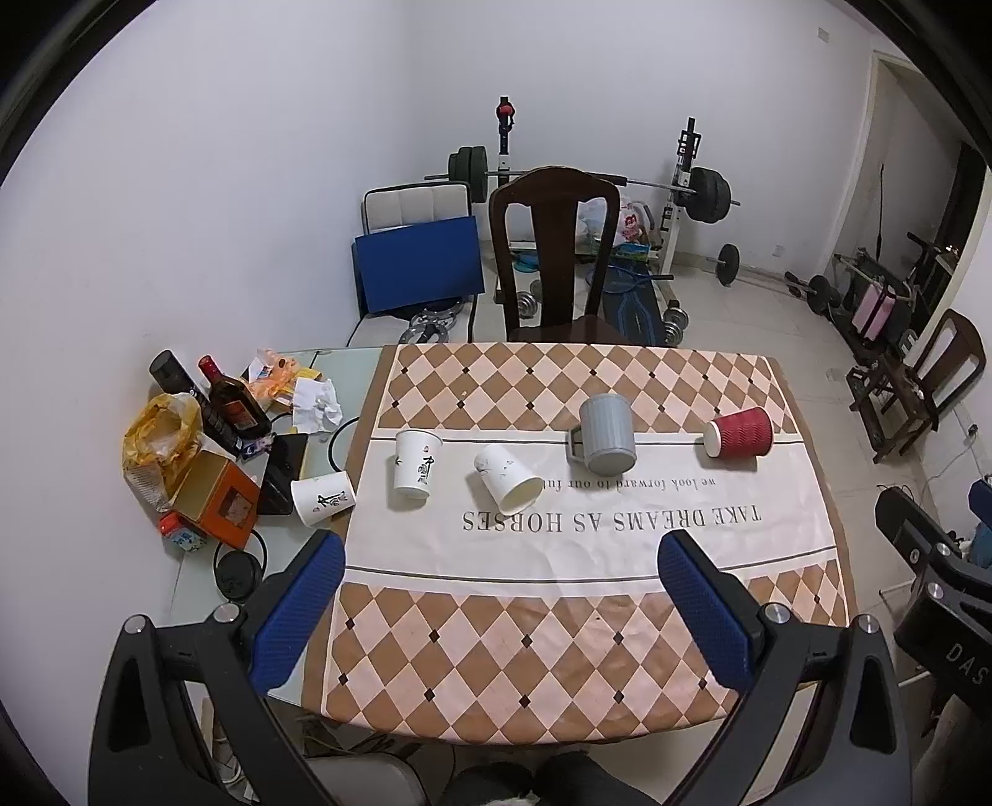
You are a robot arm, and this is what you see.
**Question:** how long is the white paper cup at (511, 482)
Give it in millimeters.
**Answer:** 107 millimeters

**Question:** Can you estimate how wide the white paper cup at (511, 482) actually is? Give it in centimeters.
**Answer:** 6.0 centimeters

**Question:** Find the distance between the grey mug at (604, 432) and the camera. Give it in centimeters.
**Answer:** 55.0 centimeters

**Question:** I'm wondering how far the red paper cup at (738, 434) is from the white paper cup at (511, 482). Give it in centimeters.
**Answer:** 39.3 centimeters

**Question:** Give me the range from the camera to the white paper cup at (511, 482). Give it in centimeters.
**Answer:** 51.3 centimeters

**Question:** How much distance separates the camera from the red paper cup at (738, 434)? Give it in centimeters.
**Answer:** 54.8 centimeters

